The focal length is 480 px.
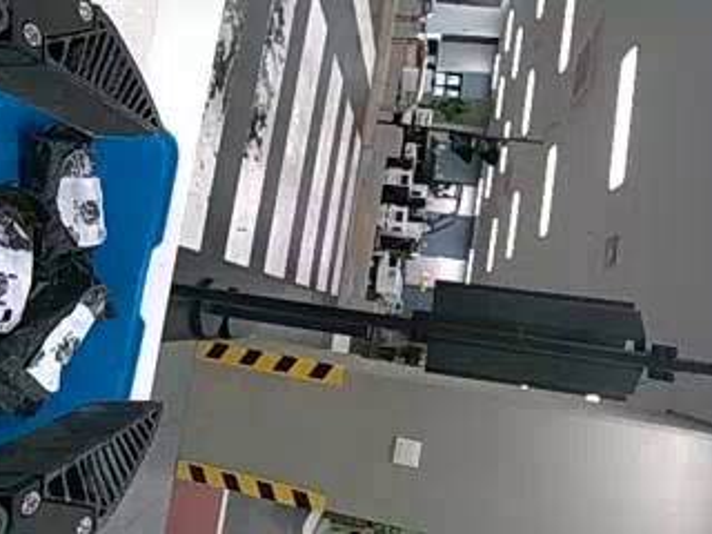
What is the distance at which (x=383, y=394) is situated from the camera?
240.4 cm

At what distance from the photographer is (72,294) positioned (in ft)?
1.289

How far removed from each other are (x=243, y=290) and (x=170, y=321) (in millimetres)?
926

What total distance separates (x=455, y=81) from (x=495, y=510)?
300.16 inches

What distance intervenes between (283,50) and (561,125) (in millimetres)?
4649

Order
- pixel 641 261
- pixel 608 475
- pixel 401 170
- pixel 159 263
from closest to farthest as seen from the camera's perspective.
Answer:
pixel 159 263 → pixel 608 475 → pixel 641 261 → pixel 401 170

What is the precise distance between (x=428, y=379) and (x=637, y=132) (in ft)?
10.284

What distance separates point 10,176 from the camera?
40.8cm

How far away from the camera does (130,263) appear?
50.7 centimetres

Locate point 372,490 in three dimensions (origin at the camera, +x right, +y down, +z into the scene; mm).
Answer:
(79, 1090, 2353)

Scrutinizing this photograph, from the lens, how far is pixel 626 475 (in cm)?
223.1

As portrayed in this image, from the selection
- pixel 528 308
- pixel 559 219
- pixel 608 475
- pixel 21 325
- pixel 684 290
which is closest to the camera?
pixel 21 325

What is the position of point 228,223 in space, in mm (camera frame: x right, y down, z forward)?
(-734, -248, 2740)

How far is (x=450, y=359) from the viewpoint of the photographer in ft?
5.793

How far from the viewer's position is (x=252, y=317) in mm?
2580

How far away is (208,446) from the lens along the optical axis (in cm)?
247.0

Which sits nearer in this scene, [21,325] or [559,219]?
[21,325]

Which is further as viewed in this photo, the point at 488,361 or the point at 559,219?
the point at 559,219

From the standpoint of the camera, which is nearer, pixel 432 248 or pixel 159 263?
pixel 159 263

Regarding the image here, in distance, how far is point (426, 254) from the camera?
33.829ft

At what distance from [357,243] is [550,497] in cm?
556.8

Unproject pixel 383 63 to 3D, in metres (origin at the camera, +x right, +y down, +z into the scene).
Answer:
(0.399, -2.958, 7.005)

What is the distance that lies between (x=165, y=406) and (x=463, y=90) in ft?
25.159
